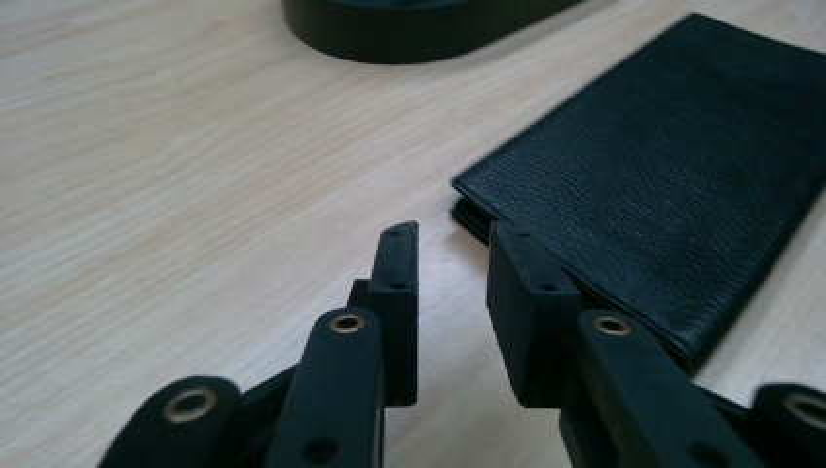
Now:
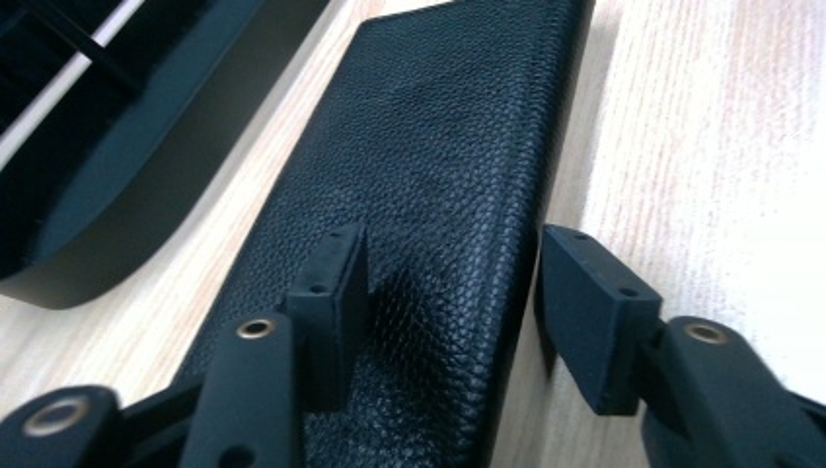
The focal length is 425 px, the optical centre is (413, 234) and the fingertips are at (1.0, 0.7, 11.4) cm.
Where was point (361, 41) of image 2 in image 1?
[690, 24]
